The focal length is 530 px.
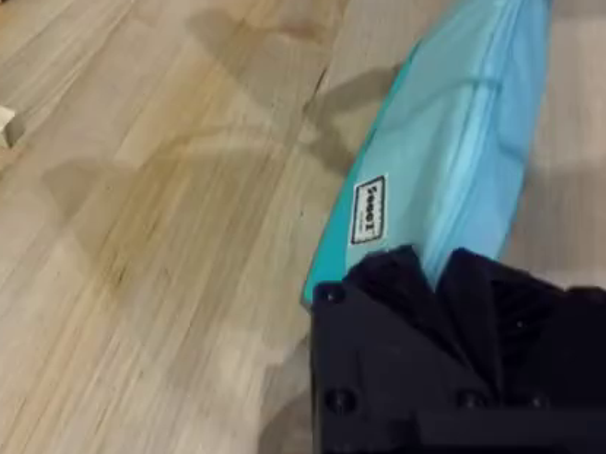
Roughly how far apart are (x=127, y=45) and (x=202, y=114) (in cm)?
7.4

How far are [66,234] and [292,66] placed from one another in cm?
17.6

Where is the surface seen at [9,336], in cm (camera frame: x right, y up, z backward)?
(-13.0, -4.9, -23.7)

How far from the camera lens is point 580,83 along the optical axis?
0.38 metres

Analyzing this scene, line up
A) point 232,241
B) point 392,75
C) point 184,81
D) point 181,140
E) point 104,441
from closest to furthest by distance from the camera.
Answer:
point 104,441
point 232,241
point 181,140
point 184,81
point 392,75

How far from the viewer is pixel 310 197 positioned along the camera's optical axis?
0.29m

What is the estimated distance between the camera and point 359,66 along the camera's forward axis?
13.98 inches

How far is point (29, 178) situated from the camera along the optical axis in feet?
0.92

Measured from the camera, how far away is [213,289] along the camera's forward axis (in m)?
0.26

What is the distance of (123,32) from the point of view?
34.3cm

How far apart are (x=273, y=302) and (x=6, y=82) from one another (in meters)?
0.21

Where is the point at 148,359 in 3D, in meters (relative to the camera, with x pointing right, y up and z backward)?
(-0.070, -0.060, -0.240)

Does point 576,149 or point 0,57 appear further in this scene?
point 576,149

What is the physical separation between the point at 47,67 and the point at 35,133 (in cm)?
5.1

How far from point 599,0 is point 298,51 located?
10.45 inches

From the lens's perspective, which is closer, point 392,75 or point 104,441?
point 104,441

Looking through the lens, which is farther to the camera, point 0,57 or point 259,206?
point 0,57

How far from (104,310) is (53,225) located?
0.05 meters

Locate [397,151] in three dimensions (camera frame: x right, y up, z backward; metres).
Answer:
(0.043, 0.034, -0.240)

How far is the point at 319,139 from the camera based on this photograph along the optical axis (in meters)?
0.32

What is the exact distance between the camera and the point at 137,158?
0.29m

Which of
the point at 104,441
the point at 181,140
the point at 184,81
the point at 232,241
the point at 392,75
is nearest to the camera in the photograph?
the point at 104,441

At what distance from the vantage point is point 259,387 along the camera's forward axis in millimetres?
240
